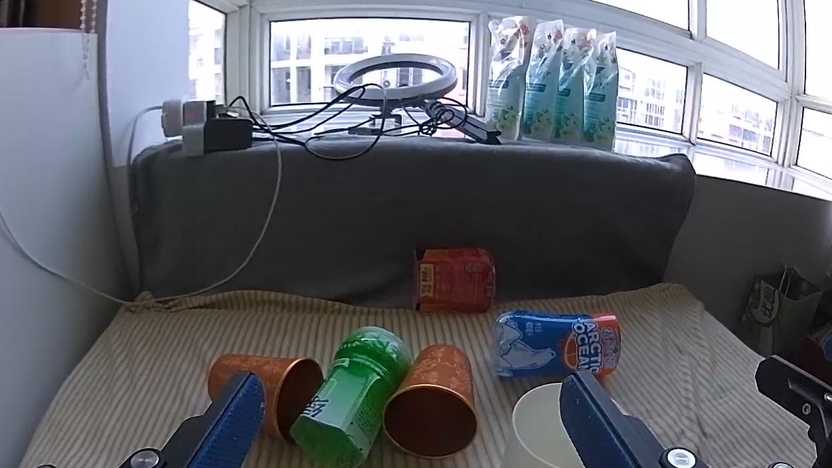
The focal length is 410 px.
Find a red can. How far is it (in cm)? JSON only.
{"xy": [453, 280], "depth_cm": 48.2}
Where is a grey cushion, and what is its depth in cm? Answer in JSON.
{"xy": [406, 213], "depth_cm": 50.8}
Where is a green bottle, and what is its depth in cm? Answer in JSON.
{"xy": [353, 399], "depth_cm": 28.4}
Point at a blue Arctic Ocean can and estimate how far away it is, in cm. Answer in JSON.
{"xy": [560, 353], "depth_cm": 36.0}
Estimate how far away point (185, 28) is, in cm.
61.3
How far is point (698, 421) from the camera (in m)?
0.300
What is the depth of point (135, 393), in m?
0.324
